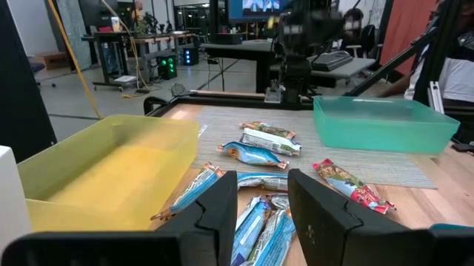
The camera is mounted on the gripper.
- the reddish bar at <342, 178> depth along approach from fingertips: 23.0 centimetres
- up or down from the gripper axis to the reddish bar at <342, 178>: Down
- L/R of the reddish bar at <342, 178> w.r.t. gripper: Right
